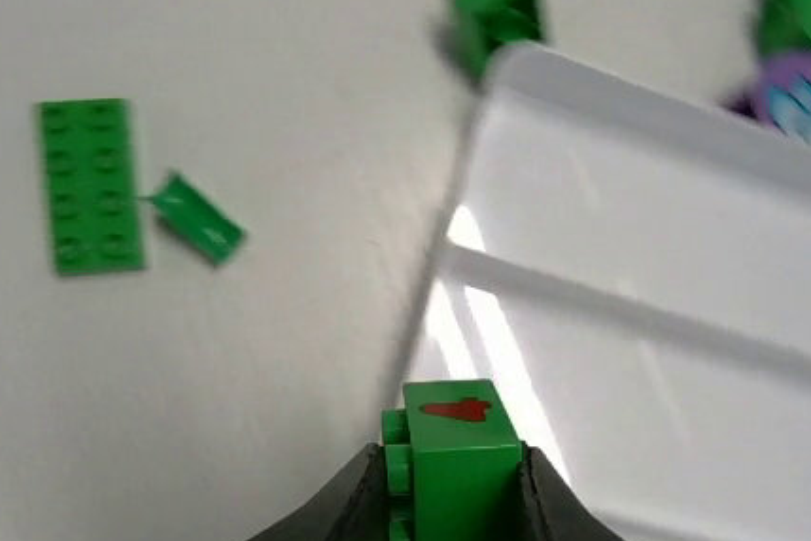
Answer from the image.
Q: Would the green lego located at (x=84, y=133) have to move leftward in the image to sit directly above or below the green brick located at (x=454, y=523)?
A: no
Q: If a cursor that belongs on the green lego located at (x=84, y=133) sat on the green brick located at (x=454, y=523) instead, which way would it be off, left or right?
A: right
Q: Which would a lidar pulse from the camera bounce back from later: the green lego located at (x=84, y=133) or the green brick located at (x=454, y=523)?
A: the green lego
